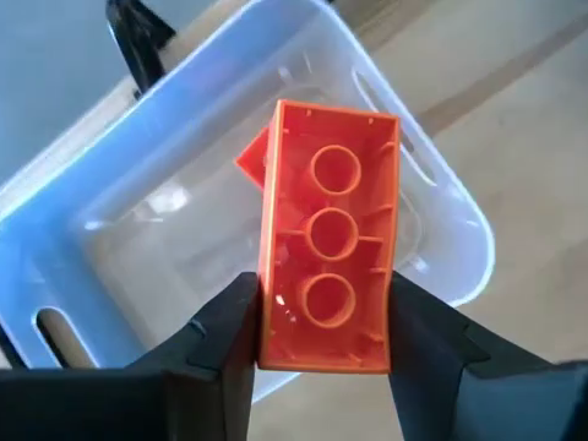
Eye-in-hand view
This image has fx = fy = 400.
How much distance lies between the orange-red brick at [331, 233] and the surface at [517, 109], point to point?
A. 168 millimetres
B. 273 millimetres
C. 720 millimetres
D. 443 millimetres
A.
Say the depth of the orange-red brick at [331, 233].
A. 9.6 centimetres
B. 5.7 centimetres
A.
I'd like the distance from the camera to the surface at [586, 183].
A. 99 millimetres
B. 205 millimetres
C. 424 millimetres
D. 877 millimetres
B.
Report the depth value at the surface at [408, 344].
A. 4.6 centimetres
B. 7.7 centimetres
B.
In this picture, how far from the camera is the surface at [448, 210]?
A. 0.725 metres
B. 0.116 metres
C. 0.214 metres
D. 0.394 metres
C.
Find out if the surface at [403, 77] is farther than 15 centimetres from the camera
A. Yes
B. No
A.
